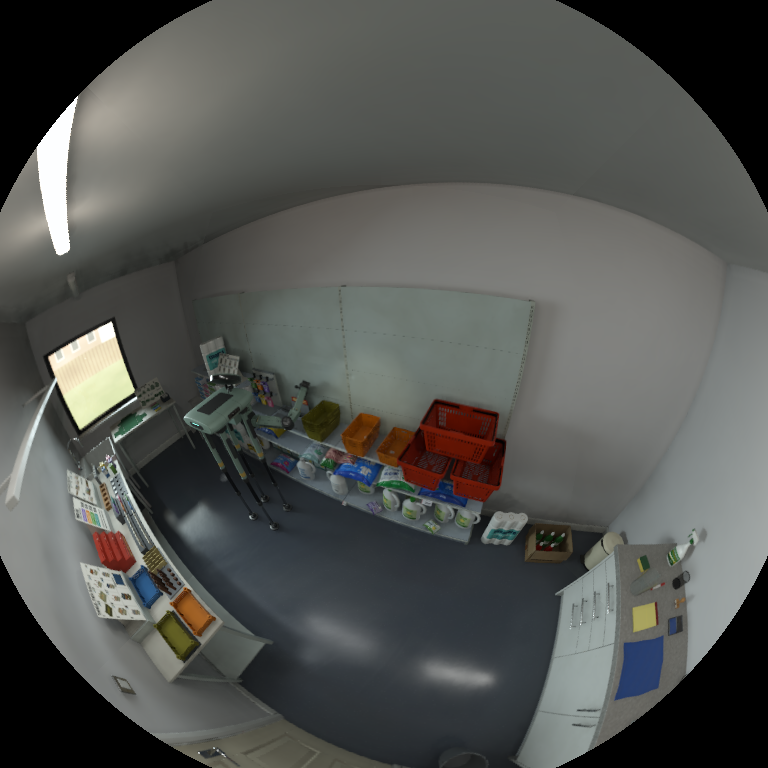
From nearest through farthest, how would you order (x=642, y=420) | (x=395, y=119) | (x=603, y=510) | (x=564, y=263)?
(x=395, y=119), (x=564, y=263), (x=642, y=420), (x=603, y=510)

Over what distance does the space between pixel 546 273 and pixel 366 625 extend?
8.456ft

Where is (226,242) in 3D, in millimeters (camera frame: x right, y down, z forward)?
(-1567, -1408, 1908)

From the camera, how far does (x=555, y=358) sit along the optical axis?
126.6cm

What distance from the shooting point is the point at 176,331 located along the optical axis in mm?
2814

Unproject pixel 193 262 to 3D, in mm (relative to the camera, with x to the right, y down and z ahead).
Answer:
(-2369, -1511, 2271)

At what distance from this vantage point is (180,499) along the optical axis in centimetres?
210.8

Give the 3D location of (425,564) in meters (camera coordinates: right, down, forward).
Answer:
(0.344, 1.497, 1.716)

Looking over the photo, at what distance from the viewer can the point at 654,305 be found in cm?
80.6

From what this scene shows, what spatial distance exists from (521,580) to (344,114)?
2861 millimetres

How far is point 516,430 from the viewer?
1.589m

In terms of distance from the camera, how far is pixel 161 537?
1.518m

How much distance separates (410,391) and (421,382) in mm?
115

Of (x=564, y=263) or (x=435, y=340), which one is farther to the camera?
(x=435, y=340)

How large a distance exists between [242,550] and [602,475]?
3174 millimetres

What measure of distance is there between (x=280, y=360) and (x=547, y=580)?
3.100m

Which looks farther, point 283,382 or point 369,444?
point 283,382

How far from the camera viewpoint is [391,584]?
1571 mm

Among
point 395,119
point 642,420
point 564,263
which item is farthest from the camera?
point 642,420

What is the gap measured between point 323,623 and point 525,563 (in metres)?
1.719

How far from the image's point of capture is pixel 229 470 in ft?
8.588

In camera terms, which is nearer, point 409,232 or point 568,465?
point 409,232

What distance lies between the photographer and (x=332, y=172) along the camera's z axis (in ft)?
2.910
